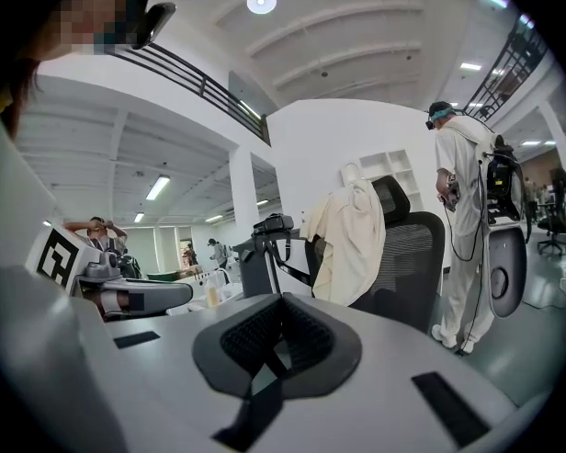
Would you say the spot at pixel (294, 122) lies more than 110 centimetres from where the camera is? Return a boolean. true
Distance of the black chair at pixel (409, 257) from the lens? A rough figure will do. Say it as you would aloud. thirty-four centimetres
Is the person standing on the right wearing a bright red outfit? No, the person on the right is wearing a white or cream outfit.
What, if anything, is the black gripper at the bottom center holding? The gripper isn't holding anything.
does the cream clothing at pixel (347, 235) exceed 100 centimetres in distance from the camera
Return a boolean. false
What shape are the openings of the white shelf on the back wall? The shelf's openings are rectangular.
